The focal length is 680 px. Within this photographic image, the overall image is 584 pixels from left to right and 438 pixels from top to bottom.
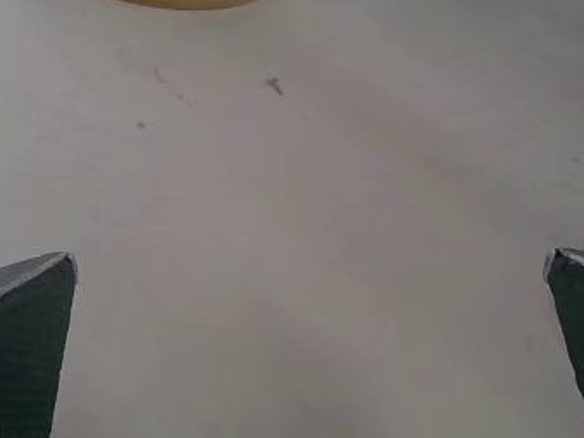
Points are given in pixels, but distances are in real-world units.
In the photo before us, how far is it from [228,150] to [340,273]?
49 mm

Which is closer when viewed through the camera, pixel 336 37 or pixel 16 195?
pixel 16 195

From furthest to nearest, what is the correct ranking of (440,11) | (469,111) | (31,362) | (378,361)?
(440,11), (469,111), (378,361), (31,362)

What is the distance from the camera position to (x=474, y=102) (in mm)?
249

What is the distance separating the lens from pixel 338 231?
18.3 cm

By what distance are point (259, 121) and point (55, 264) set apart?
12.4 cm

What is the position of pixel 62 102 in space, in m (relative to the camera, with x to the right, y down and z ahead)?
(-0.064, -0.032, 0.186)

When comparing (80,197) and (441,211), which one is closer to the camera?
(80,197)

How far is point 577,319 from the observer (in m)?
0.092

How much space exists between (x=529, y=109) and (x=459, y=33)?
0.047 meters

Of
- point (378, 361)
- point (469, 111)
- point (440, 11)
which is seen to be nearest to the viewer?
point (378, 361)

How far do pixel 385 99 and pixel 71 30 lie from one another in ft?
0.345

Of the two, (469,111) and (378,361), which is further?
(469,111)

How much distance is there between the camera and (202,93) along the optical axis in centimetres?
20.7

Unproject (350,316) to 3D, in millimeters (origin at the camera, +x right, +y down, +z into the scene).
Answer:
(14, 23, 162)

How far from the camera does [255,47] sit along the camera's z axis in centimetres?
23.3

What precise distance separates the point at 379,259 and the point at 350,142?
0.047 meters

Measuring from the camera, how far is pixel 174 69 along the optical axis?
0.212 m

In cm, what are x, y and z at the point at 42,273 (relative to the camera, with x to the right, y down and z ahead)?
(-3.2, 0.7, 8.5)

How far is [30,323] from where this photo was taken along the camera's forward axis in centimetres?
8.1

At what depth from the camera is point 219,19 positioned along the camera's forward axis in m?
0.239

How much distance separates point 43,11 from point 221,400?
14.6 cm

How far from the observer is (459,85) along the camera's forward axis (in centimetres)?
25.4
